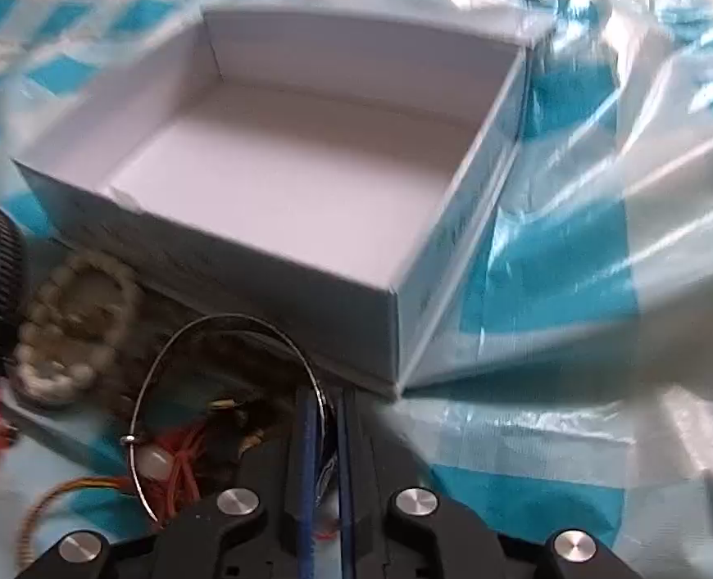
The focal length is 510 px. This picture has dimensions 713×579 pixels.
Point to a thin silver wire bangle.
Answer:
(193, 338)

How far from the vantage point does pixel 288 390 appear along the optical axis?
0.154 meters

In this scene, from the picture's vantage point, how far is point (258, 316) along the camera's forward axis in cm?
15.8

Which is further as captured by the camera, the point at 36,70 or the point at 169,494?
the point at 36,70

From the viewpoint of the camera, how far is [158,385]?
16.1 centimetres

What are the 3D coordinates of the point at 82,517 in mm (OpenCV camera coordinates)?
(-88, 75, 134)

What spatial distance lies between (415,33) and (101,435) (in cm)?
20.6

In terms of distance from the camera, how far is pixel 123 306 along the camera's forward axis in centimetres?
17.4

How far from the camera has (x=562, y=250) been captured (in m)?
0.161

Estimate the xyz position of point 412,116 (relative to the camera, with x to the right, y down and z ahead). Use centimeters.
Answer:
(2.8, -8.3, 23.2)

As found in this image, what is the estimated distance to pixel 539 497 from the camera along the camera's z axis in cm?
12.4

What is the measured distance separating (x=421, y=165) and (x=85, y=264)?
0.150 metres

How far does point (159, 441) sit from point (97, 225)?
8.4 cm

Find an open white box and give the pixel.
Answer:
[429, 281]

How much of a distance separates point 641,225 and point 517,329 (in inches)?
2.39

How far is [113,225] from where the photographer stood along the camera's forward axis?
16.3 cm

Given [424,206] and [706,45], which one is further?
[706,45]

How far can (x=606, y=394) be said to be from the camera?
5.37 inches

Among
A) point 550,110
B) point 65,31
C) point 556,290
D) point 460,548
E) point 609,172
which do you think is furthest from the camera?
point 65,31
